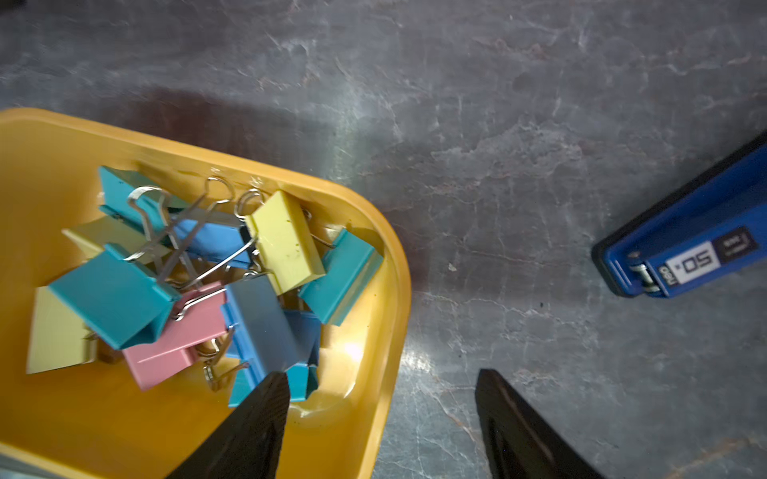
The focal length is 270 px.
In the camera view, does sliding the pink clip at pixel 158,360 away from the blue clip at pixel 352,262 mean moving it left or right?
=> left
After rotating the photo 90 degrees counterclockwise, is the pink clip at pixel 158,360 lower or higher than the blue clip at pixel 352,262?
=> lower
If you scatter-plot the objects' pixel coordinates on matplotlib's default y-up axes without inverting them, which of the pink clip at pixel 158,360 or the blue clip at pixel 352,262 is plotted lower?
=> the blue clip
